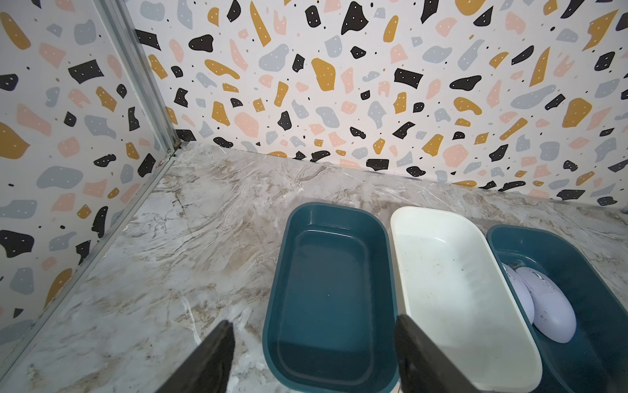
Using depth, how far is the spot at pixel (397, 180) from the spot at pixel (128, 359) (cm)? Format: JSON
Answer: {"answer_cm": 56.2}
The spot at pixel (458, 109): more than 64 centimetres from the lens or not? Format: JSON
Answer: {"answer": false}
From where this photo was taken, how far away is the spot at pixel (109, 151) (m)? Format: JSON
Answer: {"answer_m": 0.414}
